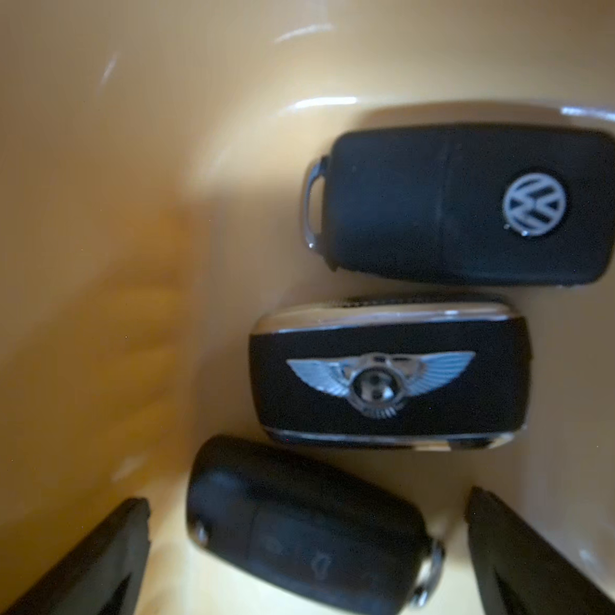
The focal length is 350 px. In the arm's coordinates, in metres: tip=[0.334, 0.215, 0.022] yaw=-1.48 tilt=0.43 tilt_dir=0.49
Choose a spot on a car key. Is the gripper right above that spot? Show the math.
Car key: pixel (305, 538)
Where the gripper would land: (302, 514)
Gap right in the image: about 0.002 m
Gap up in the image: about -0.003 m
Image right, in the arm's axes = (cos(yaw), sin(yaw)) = (cos(-1.48), sin(-1.48)) = (0.091, -0.996)
Image up, in the arm's axes = (-sin(yaw), cos(yaw)) = (0.996, 0.091)
Move = gap right * image right + gap up * image up = 0.002 * (0.091, -0.996) + (-0.003) * (0.996, 0.091) = (-0.003, -0.002) m
New position = tip + move = (0.334, 0.215) + (-0.003, -0.002) = (0.331, 0.213) m
Length of the move = sqrt((-0.003)^2 + (-0.002)^2) = 0.004 m
Lined up (within 0.02 m)? 0.004 < 0.02, so yes
